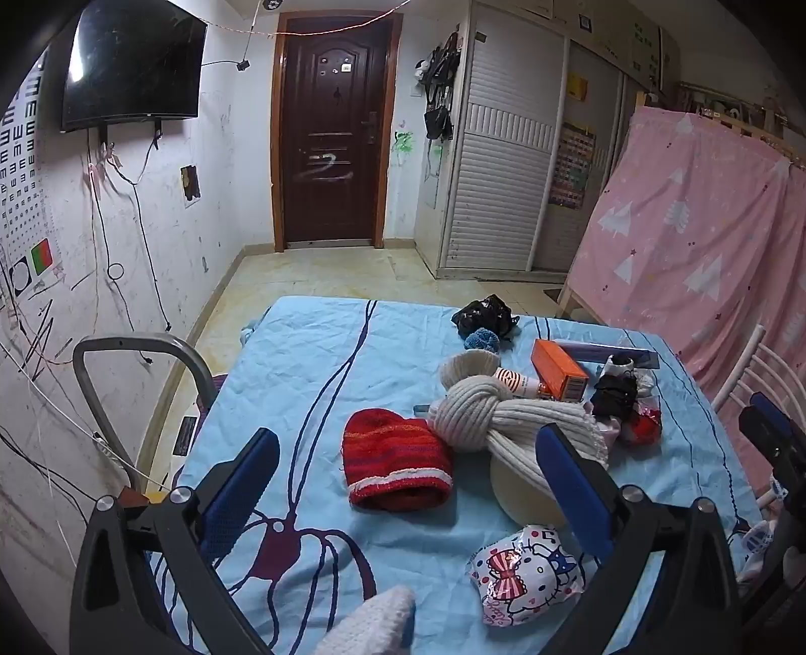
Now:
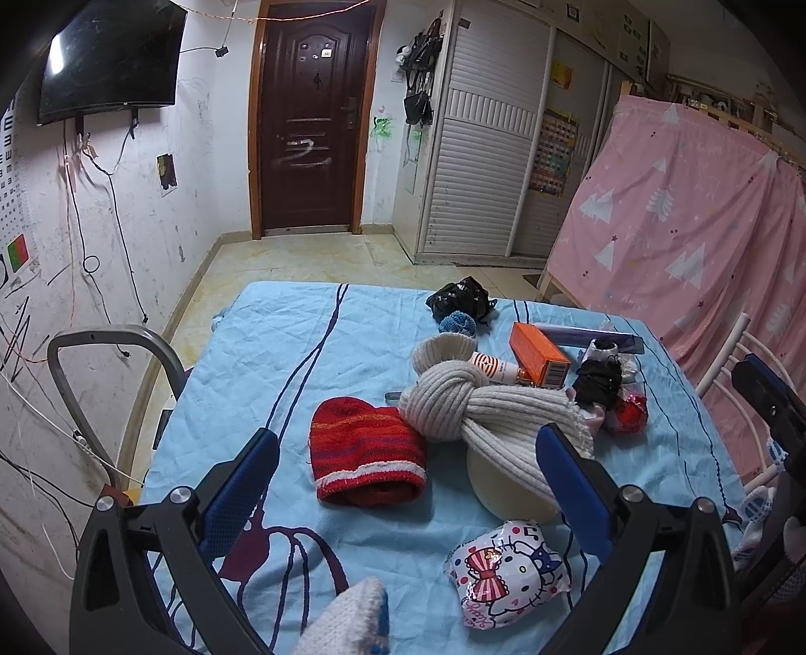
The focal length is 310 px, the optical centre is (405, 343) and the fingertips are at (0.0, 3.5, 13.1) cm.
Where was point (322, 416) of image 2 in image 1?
[354, 426]
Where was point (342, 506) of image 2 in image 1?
[372, 510]
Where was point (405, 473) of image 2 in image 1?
[433, 479]
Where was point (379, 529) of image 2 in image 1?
[407, 532]
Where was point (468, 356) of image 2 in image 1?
[493, 371]
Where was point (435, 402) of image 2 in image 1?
[462, 414]
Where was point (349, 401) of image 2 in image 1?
[380, 412]
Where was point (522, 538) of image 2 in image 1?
[540, 541]
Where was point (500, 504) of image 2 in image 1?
[520, 510]
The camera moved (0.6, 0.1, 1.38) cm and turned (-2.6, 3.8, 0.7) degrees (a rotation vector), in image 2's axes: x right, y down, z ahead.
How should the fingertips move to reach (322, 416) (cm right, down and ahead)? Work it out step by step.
Match in image 1: (354, 426)
Lens distortion: too large to triangulate
Depth ≈ 20.1 cm
Right of the camera ≈ -5.6 cm
Down from the camera ≈ 5.0 cm
Offset = (right, down, depth) - fingertips = (-5.6, 5.0, 20.1) - (0.0, 3.5, 13.1) = (-5.6, 1.5, 7.0) cm
Would the fingertips close on that exact spot? no
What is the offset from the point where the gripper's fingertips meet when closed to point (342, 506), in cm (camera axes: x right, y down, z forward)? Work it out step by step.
Match in image 1: (372, 510)
Lens distortion: too large to triangulate
Depth ≈ 15.6 cm
Right of the camera ≈ -3.6 cm
Down from the camera ≈ 9.3 cm
Offset = (right, down, depth) - fingertips = (-3.6, 9.3, 15.6) - (0.0, 3.5, 13.1) = (-3.6, 5.8, 2.5) cm
Would the fingertips close on that exact spot? no
